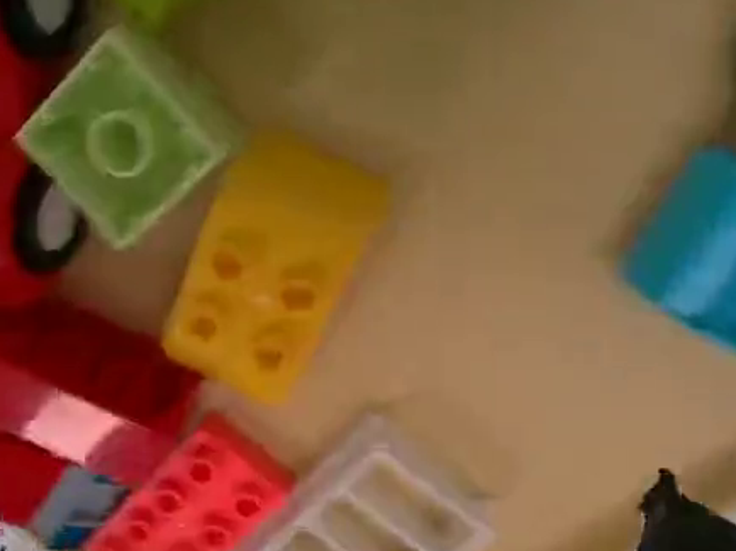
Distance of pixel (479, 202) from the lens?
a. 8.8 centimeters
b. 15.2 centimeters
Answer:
b
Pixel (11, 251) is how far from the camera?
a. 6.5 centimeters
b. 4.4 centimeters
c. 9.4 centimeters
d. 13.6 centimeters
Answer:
d
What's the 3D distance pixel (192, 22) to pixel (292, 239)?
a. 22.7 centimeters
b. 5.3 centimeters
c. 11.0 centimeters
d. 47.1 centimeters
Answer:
b
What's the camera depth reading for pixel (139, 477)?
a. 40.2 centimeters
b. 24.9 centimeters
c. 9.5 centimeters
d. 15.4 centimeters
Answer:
d
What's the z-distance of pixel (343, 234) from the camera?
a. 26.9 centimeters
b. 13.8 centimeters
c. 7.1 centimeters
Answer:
b
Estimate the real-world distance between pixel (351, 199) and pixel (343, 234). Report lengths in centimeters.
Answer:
0.9 centimeters
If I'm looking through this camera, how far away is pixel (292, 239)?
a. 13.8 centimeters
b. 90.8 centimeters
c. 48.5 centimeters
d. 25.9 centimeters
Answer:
a
